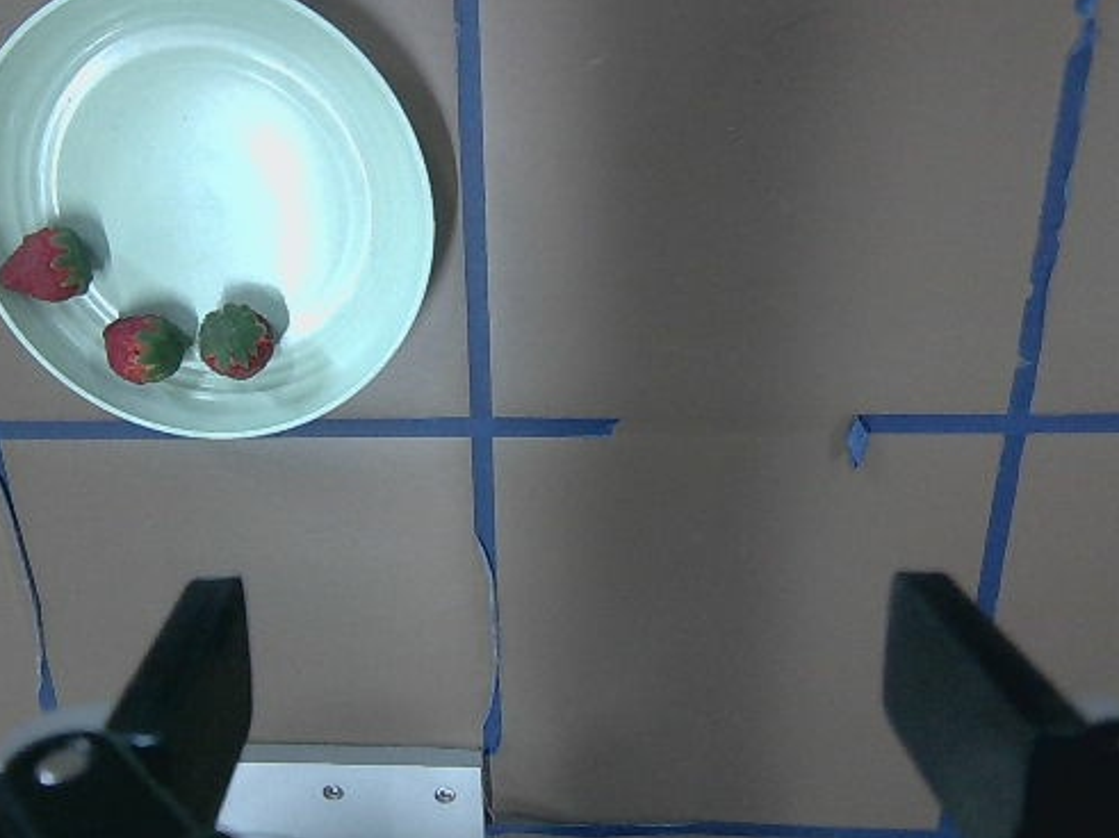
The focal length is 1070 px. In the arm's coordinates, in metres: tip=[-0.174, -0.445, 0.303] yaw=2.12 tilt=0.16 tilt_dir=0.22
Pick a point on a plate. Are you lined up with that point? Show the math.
Plate: pixel (174, 112)
Where the gripper would land: (568, 177)
Gap right in the picture ≈ -0.161 m
Gap up in the picture ≈ 0.030 m
Picture right, in the arm's axes = (cos(yaw), sin(yaw)) = (cos(2.12), sin(2.12)) = (-0.522, 0.853)
Picture up, in the arm's axes = (-sin(yaw), cos(yaw)) = (-0.853, -0.522)
Move = gap right · picture right + gap up · picture up = -0.161 · (-0.522, 0.853) + 0.030 · (-0.853, -0.522) = (0.058, -0.153) m
Goal = tip + move = (-0.174, -0.445) + (0.058, -0.153) = (-0.116, -0.598) m
Distance to move = √(0.058² + (-0.153)²) = 0.164 m
Lined up (within 0.02 m)? 0.164 ≥ 0.02, so no
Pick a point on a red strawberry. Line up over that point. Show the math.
Red strawberry: pixel (46, 267)
Where the gripper would land: (568, 177)
Gap right in the picture ≈ -0.215 m
Gap up in the picture ≈ -0.029 m
Picture right, in the arm's axes = (cos(yaw), sin(yaw)) = (cos(2.12), sin(2.12)) = (-0.522, 0.853)
Picture up, in the arm's axes = (-sin(yaw), cos(yaw)) = (-0.853, -0.522)
Move = gap right · picture right + gap up · picture up = -0.215 · (-0.522, 0.853) + (-0.029) · (-0.853, -0.522) = (0.137, -0.168) m
Goal = tip + move = (-0.174, -0.445) + (0.137, -0.168) = (-0.037, -0.613) m
Distance to move = √(0.137² + (-0.168)²) = 0.217 m
Lined up to begin with (within 0.02 m)? 0.217 ≥ 0.02, so no
